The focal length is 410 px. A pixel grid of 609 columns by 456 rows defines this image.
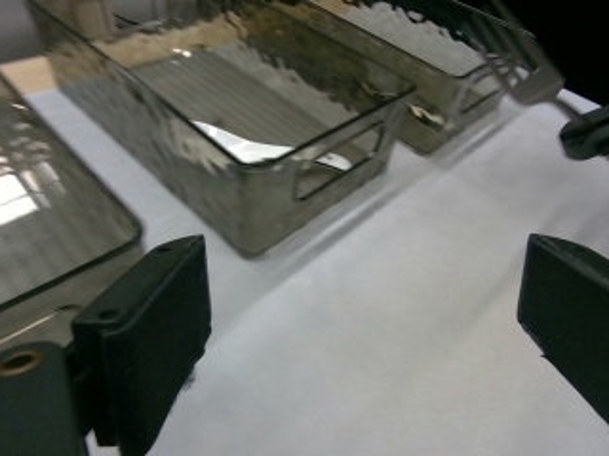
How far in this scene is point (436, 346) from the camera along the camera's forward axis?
9.23 inches

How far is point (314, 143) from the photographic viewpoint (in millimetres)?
225

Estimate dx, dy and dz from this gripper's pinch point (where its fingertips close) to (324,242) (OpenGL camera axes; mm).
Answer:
(-4, -2, -166)

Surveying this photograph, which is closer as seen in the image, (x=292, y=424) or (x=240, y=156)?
(x=292, y=424)

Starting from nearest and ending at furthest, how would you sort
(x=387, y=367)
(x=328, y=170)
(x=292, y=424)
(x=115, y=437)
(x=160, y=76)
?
1. (x=115, y=437)
2. (x=292, y=424)
3. (x=387, y=367)
4. (x=328, y=170)
5. (x=160, y=76)

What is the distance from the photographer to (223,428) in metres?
0.20

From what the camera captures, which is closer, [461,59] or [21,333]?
[21,333]

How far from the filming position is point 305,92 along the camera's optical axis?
14.43 inches

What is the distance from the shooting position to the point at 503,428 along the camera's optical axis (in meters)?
0.21

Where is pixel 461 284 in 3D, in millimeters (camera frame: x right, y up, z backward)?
(104, -37, -266)

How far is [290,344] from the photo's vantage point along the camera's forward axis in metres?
0.23

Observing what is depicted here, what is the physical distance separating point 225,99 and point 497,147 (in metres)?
0.26

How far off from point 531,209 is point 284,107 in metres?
0.23

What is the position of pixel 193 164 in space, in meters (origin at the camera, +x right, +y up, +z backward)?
(-0.064, 0.037, -0.246)

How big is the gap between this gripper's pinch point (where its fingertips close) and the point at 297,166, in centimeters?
12.5

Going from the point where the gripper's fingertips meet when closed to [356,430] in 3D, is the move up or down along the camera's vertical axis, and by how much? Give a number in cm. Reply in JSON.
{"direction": "down", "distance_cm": 9.2}

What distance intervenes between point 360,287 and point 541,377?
0.12m

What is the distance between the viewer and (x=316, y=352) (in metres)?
0.23

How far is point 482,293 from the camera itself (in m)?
0.26

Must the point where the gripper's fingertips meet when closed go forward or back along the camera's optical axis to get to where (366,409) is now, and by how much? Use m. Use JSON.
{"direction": "forward", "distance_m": 0.095}

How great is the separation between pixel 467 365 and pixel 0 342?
8.50 inches

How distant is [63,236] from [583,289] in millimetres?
269

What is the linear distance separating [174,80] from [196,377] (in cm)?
28.3

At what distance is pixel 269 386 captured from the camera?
21.1 centimetres

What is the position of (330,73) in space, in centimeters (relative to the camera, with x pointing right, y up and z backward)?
(2.1, 12.6, -33.5)

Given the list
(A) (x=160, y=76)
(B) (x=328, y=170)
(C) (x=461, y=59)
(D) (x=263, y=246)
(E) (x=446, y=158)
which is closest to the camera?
(D) (x=263, y=246)
